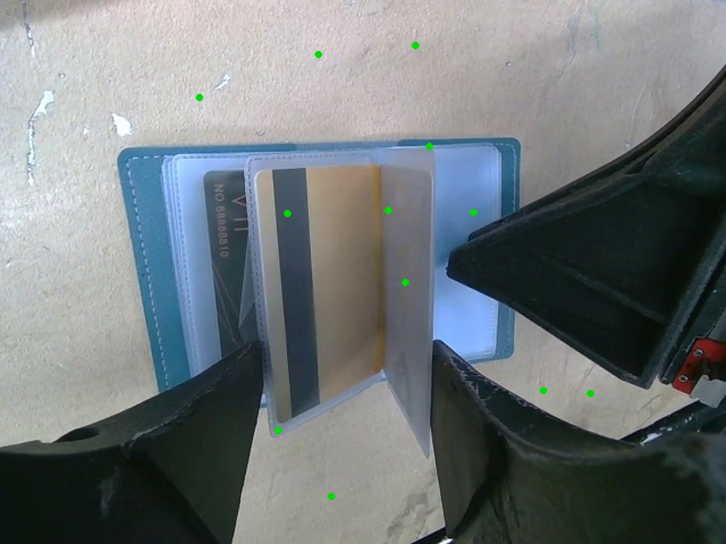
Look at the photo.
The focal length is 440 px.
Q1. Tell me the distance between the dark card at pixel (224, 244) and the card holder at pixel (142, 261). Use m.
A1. I'd say 0.029 m.

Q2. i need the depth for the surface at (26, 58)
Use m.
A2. I'd estimate 0.133 m.

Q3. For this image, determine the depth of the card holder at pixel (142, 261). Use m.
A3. Around 0.158 m.

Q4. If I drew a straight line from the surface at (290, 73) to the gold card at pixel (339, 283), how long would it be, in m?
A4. About 0.078 m, straight-line.

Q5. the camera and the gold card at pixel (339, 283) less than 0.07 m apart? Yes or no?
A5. no

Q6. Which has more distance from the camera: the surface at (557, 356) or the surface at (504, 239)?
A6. It would be the surface at (557, 356).

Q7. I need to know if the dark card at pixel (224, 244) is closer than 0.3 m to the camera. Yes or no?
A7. yes

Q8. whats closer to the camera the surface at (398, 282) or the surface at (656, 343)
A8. Closer: the surface at (656, 343)

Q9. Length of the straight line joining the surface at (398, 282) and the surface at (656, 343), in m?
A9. Around 0.082 m.

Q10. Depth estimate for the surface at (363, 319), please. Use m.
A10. 0.172 m from the camera.

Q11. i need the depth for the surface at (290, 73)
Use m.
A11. 0.159 m from the camera.

